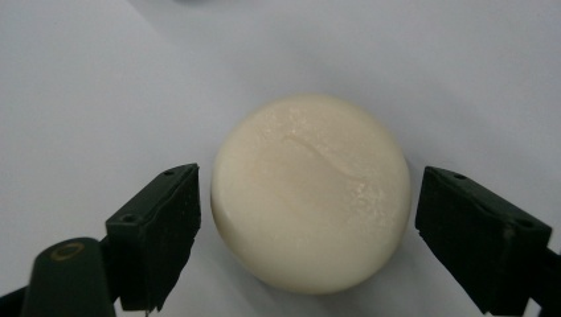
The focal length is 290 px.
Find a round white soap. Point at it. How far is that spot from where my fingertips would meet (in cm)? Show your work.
Where the fingertips would meet: at (302, 180), depth ≈ 11.2 cm
Round white soap: at (310, 200), depth ≈ 8.8 cm
Forward = object depth - fingertip depth = 8.8 - 11.2 = -2.4 cm
Right of the fingertips ≈ 0.0 cm
Down from the fingertips ≈ 0.4 cm
Total distance = √(forward² + right² + down²) = √((-2.4)² + 0.0² + 0.4²) = 2.4 cm
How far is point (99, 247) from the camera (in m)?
0.061
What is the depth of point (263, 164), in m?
0.092
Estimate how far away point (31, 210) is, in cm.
12.1
